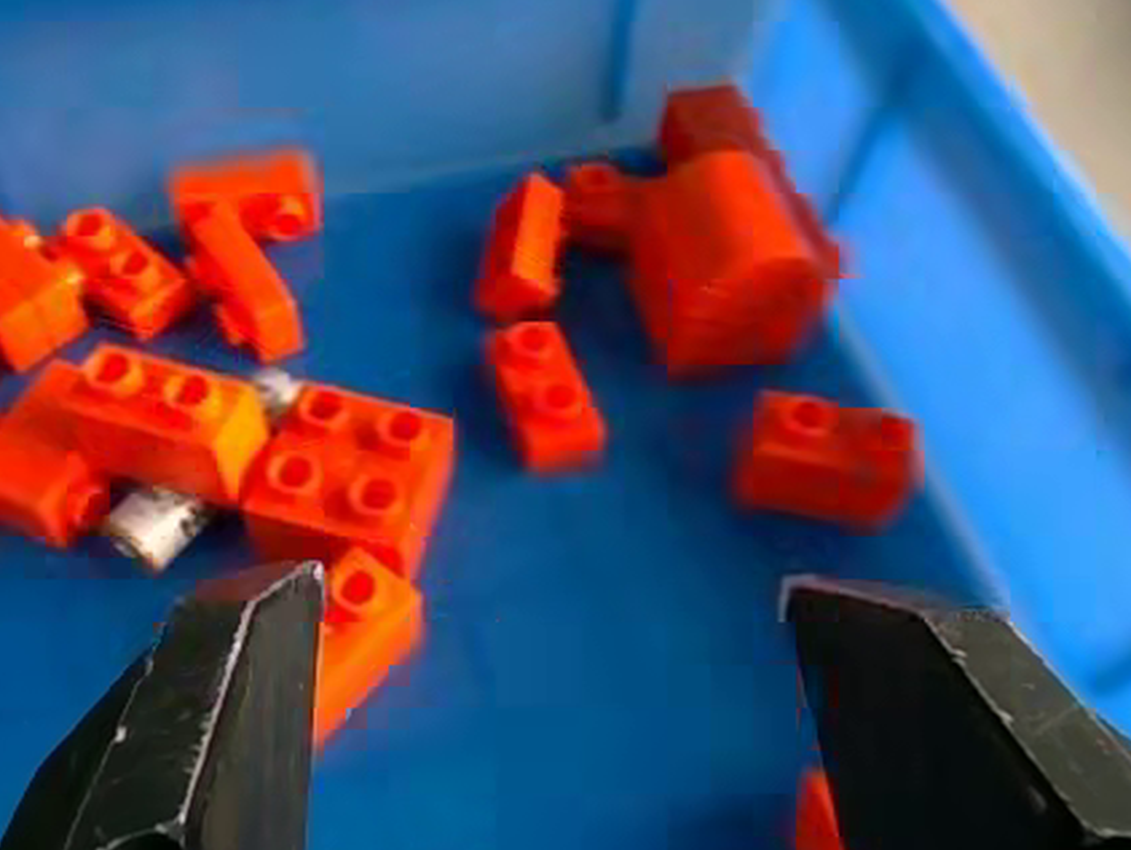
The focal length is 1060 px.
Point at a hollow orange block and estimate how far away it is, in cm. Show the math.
Position in the image: (553, 416)
Endpoints: (520, 325), (571, 466)
Size in the image = √((571 − 520)² + (466 − 325)²) = 150 px
Actual size ≈ 3.2 cm
Depth = focal length × actual size ÷ size in the image = 1060 × 3.2 ÷ 150 = 22.6 cm
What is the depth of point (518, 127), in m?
0.247
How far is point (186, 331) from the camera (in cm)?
22.6
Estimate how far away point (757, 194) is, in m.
0.212
